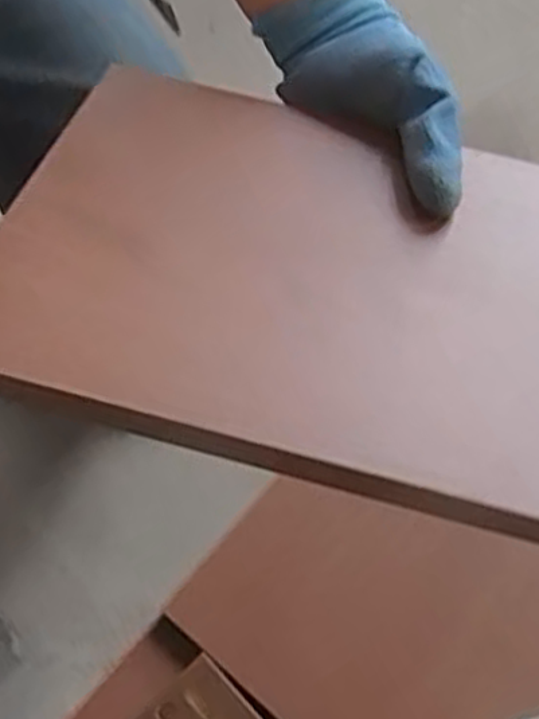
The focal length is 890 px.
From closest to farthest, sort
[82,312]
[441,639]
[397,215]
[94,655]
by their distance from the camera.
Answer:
[82,312], [397,215], [441,639], [94,655]

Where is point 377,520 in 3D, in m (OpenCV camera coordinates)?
(0.087, 0.130, 0.715)

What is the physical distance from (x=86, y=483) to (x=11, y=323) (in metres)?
0.720

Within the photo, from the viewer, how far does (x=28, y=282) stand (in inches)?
14.03

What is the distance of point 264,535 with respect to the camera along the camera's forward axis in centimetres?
72.8

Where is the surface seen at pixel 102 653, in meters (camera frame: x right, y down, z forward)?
(-0.175, 0.310, 0.959)

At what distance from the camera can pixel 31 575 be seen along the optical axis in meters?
0.987

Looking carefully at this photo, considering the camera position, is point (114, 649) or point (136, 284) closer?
point (136, 284)

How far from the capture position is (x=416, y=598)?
69.9 cm

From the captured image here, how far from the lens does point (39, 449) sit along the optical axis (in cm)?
105.0

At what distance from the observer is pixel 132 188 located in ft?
1.292

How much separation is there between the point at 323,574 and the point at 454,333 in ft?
1.330

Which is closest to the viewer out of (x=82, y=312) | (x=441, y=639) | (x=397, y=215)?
(x=82, y=312)

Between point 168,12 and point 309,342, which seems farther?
point 168,12

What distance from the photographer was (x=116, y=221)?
383 millimetres

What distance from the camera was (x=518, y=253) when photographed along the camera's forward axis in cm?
38.7

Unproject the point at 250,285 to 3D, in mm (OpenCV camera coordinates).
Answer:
(-8, -31, 372)

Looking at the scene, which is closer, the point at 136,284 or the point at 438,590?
the point at 136,284

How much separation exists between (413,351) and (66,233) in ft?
0.497

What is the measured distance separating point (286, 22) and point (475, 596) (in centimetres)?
45.8

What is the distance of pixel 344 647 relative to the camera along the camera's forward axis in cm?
70.4

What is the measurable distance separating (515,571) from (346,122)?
403 mm

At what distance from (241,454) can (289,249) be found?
0.345 ft
